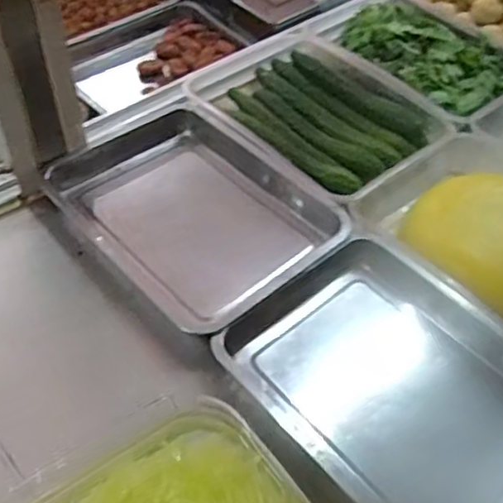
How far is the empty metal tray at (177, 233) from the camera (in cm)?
84.6
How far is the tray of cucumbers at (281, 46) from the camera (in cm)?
99.0
